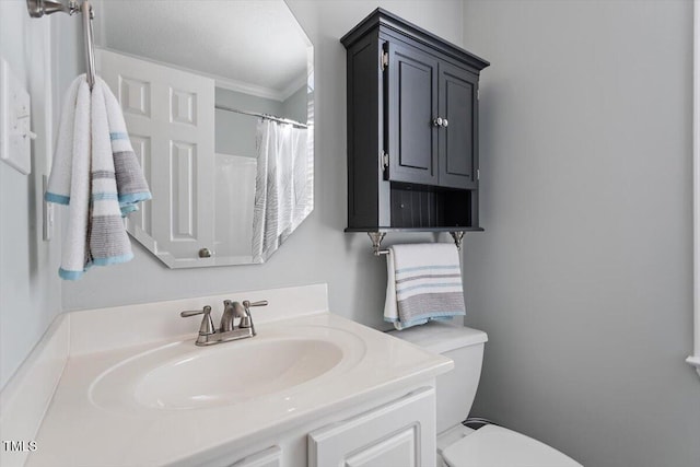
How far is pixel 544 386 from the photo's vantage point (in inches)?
56.1

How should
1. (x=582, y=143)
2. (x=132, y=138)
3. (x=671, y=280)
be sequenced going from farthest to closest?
(x=582, y=143), (x=671, y=280), (x=132, y=138)

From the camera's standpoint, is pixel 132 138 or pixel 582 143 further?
pixel 582 143

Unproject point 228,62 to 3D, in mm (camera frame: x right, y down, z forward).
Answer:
(-380, -532, 1076)

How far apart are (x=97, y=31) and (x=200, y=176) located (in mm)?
432

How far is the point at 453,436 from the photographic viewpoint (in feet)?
4.39

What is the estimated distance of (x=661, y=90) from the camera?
44.0 inches

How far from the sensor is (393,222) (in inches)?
56.6

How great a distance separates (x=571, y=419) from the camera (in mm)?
1341

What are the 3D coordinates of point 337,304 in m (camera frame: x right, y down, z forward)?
(-0.05, 0.27, 1.31)

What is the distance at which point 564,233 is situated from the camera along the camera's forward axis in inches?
53.3

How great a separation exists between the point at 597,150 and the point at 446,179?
0.54 metres

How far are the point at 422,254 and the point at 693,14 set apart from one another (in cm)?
112

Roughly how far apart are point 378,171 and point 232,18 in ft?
2.18

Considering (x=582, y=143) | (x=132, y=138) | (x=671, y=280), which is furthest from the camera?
(x=582, y=143)

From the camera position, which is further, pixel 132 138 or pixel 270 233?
pixel 270 233

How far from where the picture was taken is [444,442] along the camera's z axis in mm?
1311

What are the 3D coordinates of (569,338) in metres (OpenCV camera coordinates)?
(0.86, 0.41, 1.35)

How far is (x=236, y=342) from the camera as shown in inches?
36.7

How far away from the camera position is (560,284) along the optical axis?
137 cm

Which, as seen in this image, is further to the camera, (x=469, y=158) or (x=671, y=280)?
(x=469, y=158)

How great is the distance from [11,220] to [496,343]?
169 centimetres

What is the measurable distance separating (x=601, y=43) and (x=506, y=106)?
1.24ft
